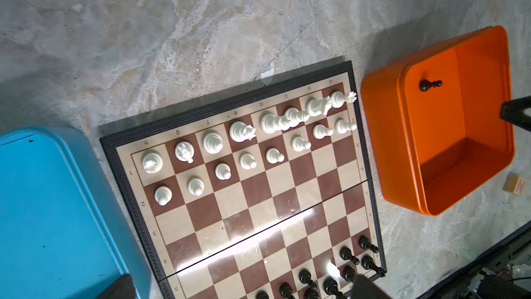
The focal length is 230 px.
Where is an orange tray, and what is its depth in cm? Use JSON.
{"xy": [442, 139], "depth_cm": 35.4}
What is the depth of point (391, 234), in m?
0.350
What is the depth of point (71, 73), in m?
0.205
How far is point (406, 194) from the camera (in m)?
0.295
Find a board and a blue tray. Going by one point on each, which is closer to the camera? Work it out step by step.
Board: pixel (270, 222), depth ≈ 26.5 cm
Blue tray: pixel (31, 244), depth ≈ 20.8 cm
Comparison: 20.8 < 26.5
Answer: blue tray
